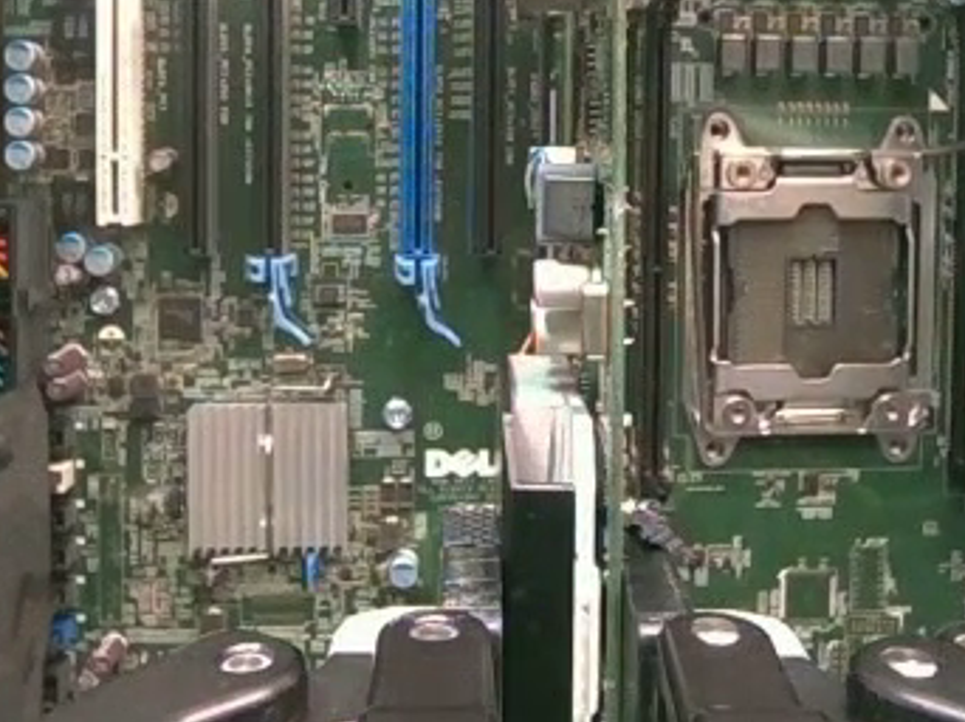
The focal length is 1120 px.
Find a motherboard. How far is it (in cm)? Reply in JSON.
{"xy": [308, 114], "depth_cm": 31.5}
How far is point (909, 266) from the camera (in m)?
0.326
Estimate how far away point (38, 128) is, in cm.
30.6
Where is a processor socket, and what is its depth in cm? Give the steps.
Position in the image: (808, 255)
Opposite edges: (805, 435), (812, 147)
Size in the image = √((812 - 805)² + (435 - 147)²) = 288 px
True size ≈ 8.4 cm
Depth = focal length · true size / size in the image = 1120 · 8.4 / 288 = 32.7 cm
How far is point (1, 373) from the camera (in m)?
0.288
